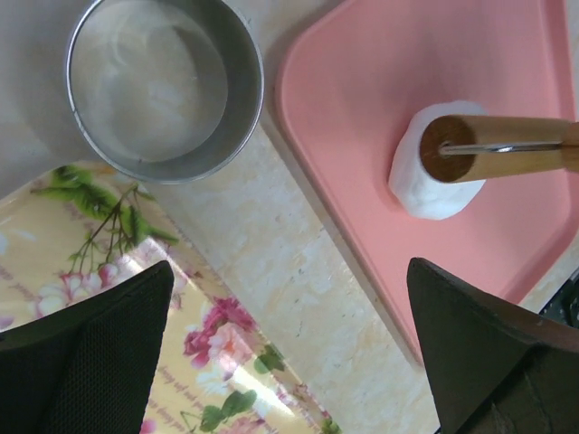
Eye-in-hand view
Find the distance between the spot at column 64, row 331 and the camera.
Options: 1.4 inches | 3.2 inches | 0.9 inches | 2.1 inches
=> 3.2 inches
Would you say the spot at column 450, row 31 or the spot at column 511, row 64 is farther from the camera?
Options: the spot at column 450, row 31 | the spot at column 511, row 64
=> the spot at column 511, row 64
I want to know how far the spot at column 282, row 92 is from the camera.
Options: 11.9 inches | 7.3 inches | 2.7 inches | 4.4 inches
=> 7.3 inches
